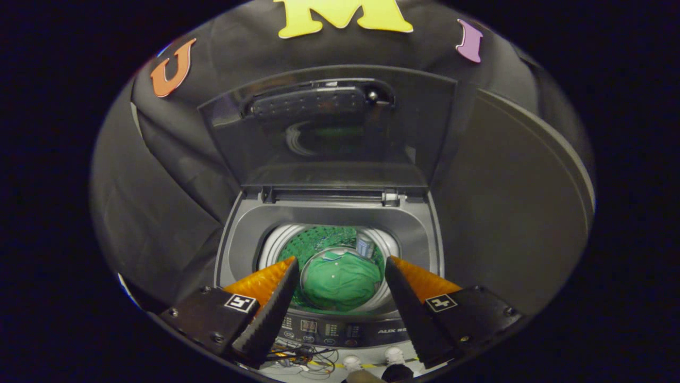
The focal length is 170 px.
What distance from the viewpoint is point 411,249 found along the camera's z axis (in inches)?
10.92

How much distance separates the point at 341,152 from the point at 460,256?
0.813 feet

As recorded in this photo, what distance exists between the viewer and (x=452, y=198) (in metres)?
0.223

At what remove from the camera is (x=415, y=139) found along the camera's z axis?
0.676ft

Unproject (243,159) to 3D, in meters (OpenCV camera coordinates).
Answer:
(-0.172, -0.067, 0.246)

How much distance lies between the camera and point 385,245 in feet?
1.042

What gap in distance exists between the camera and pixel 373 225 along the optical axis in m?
0.328

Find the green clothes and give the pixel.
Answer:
[340,284]

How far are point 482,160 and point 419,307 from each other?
0.192m

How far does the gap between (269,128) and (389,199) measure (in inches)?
9.03

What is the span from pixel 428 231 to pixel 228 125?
1.218 feet

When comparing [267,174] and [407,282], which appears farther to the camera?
[267,174]

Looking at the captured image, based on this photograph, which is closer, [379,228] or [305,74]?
[305,74]

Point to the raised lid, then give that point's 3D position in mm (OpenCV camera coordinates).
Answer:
[329,133], at (-20, -90, 210)

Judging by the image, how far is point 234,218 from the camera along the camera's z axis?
297 millimetres

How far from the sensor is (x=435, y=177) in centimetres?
24.9

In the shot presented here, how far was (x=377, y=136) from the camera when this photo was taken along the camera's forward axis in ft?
0.688

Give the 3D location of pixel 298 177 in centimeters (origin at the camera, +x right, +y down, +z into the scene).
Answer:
(-7.7, -3.2, 27.7)

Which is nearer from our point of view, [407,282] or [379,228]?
[407,282]

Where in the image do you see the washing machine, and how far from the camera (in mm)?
[329, 223], 336 mm
